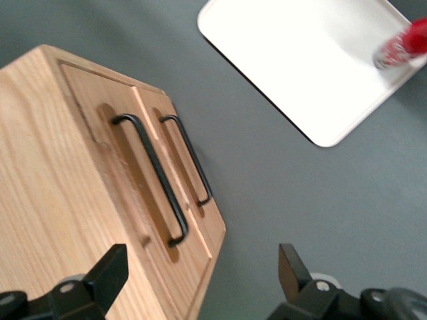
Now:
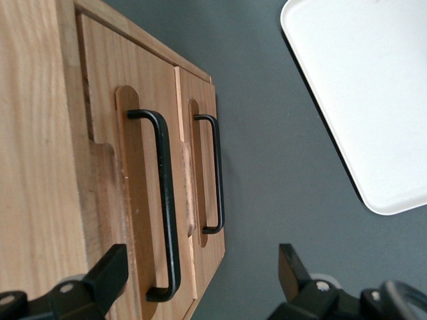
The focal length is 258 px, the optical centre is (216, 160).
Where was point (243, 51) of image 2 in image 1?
[181, 62]
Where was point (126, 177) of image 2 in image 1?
[125, 163]
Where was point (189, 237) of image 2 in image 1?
[188, 211]
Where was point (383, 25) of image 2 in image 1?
[275, 9]
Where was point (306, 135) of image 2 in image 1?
[252, 108]
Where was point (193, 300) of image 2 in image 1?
[209, 259]
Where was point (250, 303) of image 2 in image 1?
[262, 261]
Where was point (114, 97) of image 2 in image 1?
[98, 112]
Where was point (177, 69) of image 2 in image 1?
[134, 88]
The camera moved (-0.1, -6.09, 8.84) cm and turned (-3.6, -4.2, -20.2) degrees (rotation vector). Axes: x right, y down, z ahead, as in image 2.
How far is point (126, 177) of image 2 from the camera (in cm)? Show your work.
Match in image 1: (125, 163)
Lens distortion: small
With the camera's turn undone = (125, 163) rotated by (3.6, 4.2, 20.2) degrees = (152, 119)
Shift in y = 119 - 177 = -58 px
Pixels from centre = 119 - 160 = -41 px
Depth = (focal length * move down - pixels from centre * move ahead) / shift = (258 * (-6.09) - (-41) * 8.84) / (-58) = (-1571.22 - (-362.44)) / (-58) = -1208.78 / (-58) = 20.8 cm
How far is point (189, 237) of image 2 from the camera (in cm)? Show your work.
Match in image 1: (188, 211)
Lens distortion: small
With the camera's turn undone = (188, 211) rotated by (3.6, 4.2, 20.2) degrees = (194, 185)
Shift in y = 185 - 237 = -52 px
Pixels from centre = 185 - 160 = 25 px
Depth = (focal length * move down - pixels from centre * move ahead) / shift = (258 * (-6.09) - 25 * 8.84) / (-52) = (-1571.22 - 221) / (-52) = -1792.22 / (-52) = 34.5 cm
